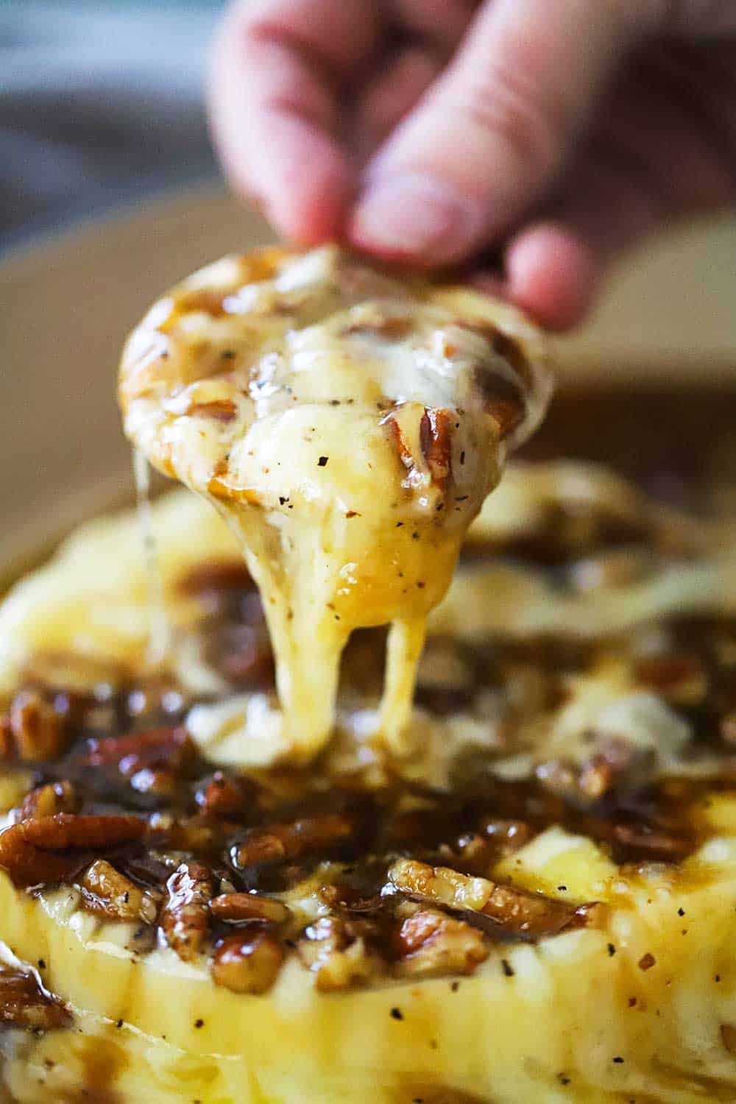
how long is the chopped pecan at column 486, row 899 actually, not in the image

0.9 inches

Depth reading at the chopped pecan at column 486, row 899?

8.4 inches

